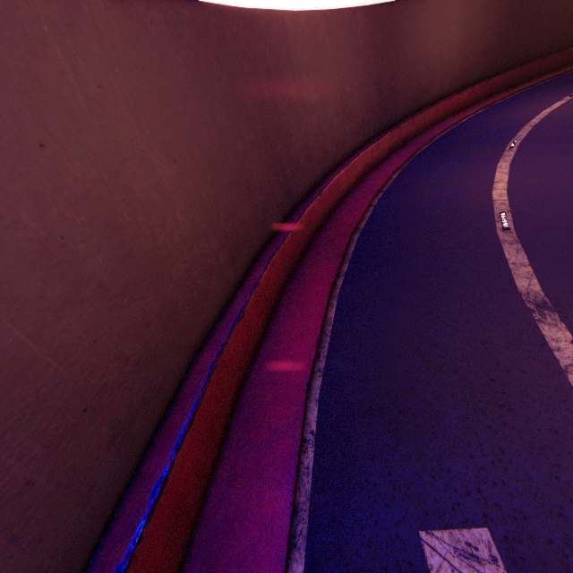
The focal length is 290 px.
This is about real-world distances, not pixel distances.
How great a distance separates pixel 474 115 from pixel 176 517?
94.3 ft

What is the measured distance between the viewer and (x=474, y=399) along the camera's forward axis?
539 cm

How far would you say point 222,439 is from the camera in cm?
591

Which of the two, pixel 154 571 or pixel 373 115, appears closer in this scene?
pixel 154 571

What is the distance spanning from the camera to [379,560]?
159 inches

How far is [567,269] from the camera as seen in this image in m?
7.29

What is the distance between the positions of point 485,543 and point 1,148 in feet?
25.8

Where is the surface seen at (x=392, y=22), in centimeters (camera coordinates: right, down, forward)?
(628, -1560, 1695)

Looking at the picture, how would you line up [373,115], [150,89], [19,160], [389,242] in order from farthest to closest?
1. [373,115]
2. [389,242]
3. [150,89]
4. [19,160]

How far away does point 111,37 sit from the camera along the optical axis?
15.7ft

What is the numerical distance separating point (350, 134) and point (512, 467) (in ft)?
53.3

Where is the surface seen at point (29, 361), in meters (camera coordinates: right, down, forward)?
(-2.99, 0.87, 3.34)

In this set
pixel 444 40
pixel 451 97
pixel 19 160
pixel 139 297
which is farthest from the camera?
pixel 451 97

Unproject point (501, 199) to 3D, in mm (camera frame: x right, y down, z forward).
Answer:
(8179, -3316, 10883)

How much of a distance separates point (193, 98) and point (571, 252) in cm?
1051

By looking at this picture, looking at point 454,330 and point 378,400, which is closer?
point 378,400

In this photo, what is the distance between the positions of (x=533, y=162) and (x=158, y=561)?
18.0 meters

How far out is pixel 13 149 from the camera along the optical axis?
343cm

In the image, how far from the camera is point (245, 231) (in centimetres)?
872

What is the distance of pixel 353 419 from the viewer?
571 cm

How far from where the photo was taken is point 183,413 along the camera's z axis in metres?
5.18

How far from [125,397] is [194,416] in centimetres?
124

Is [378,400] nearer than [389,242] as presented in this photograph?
Yes
